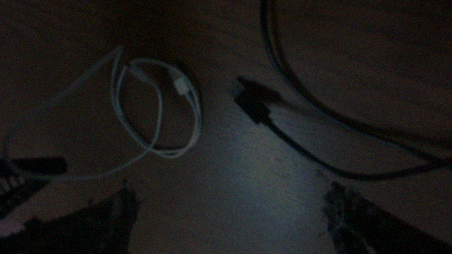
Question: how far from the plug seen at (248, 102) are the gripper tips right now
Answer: About 3.9 inches

